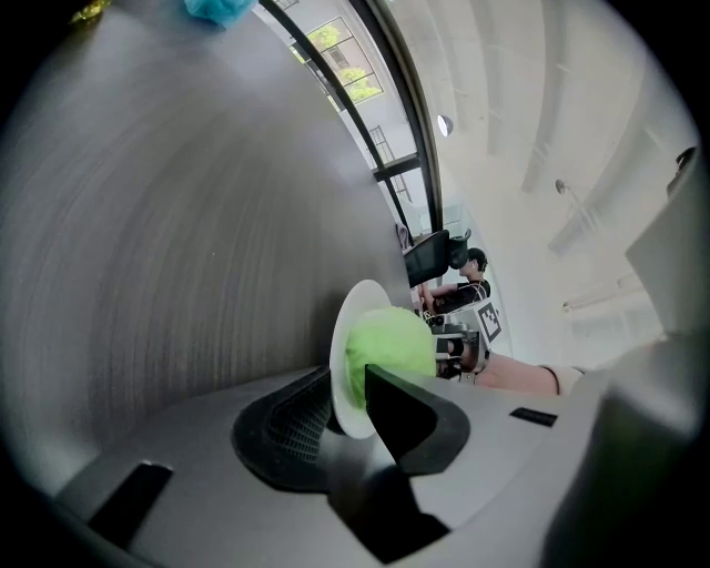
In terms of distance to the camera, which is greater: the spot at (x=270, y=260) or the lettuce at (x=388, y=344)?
The lettuce at (x=388, y=344)
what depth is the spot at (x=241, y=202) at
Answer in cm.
Around 7.9 centimeters
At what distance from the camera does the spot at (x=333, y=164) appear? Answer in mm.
Around 219 millimeters
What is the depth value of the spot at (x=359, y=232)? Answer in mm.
Around 249 millimeters
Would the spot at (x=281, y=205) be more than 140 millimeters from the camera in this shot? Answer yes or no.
No
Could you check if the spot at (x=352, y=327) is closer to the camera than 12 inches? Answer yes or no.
Yes
